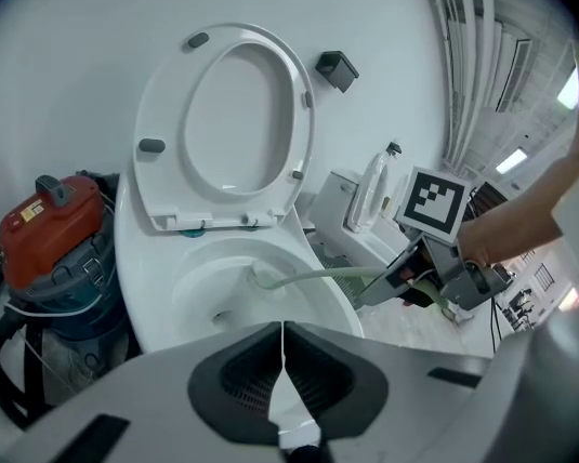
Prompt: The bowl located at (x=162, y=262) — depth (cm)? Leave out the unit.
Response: 21.7

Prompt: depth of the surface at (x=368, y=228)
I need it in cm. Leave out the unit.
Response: 96.8

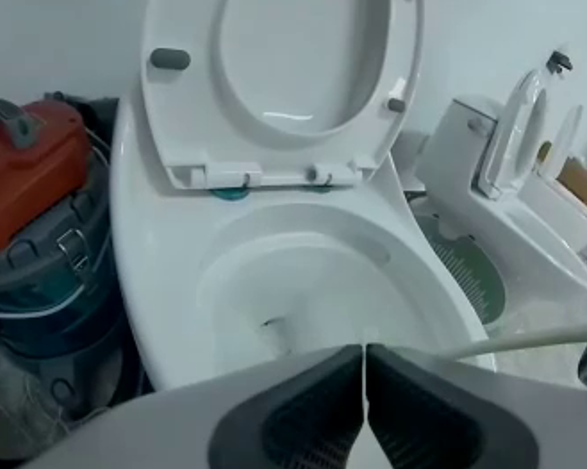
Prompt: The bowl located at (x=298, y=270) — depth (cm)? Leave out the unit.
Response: 45.2

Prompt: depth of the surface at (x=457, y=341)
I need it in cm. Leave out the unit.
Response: 29.2

